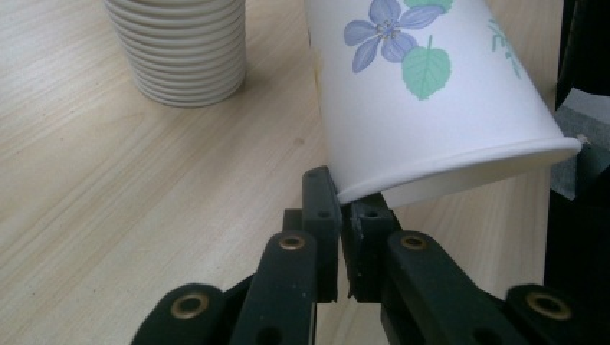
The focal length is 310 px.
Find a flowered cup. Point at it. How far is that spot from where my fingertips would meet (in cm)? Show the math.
Where the fingertips would meet: pixel (331, 193), depth ≈ 11.4 cm
Flowered cup: pixel (432, 94), depth ≈ 7.9 cm
Forward = object depth − fingertip depth = 7.9 − 11.4 = -3.5 cm
Right of the fingertips ≈ 2.3 cm
Down from the fingertips ≈ -2.7 cm
Distance = √(forward² + right² + down²) = √((-3.5)² + 2.3² + (-2.7)²) = 5.0 cm
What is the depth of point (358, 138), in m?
0.089
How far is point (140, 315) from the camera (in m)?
0.129
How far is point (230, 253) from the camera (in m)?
0.148
